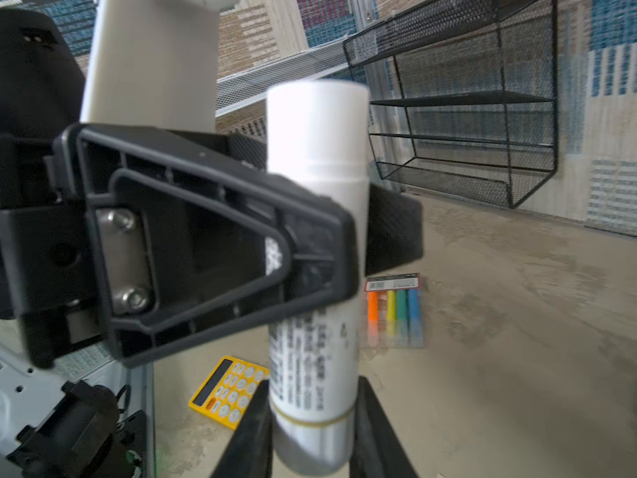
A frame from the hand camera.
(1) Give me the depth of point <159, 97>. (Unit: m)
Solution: 0.111 m
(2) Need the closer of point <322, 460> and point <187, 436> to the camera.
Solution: Point <322, 460>
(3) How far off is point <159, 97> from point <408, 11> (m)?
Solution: 0.549 m
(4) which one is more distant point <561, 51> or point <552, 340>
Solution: Point <561, 51>
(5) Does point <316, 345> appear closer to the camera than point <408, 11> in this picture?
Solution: Yes
